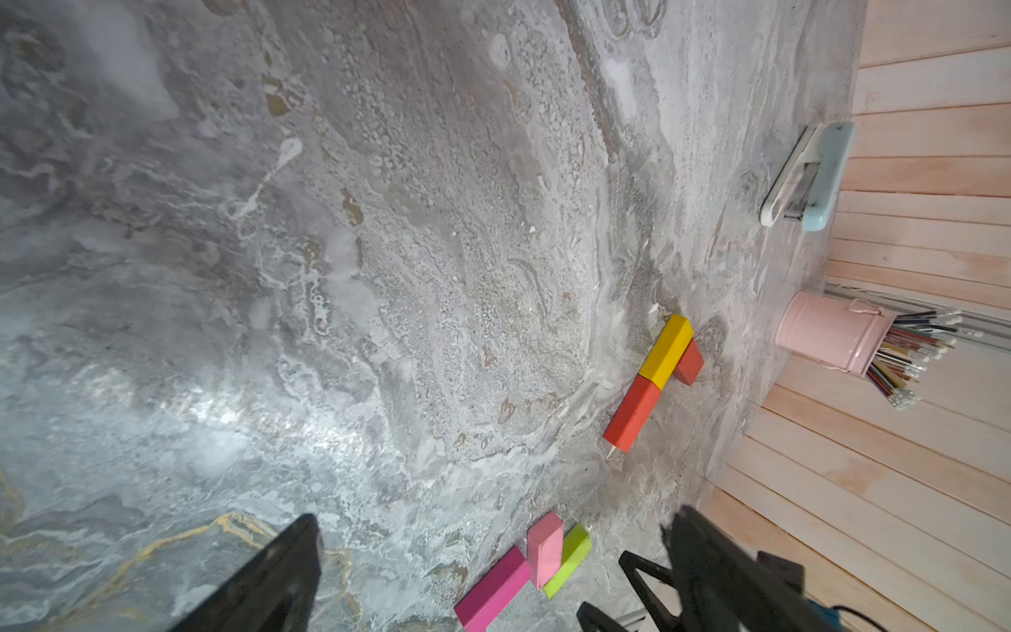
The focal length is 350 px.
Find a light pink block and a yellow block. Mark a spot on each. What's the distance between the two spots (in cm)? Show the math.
Light pink block: pixel (545, 534), depth ~ 27.9 cm
Yellow block: pixel (675, 336), depth ~ 30.1 cm
Gap in the image plane ~ 18.4 cm
Depth gap = 30.1 - 27.9 = 2.2 cm
Straight-line distance = sqrt(gap in the image plane**2 + depth gap**2) = sqrt(18.4**2 + 2.2**2) = 18.5 cm
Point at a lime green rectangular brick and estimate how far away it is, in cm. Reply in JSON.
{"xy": [577, 545], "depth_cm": 32.4}
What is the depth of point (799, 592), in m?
0.281
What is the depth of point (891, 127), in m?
0.442
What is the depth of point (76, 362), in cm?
9.5
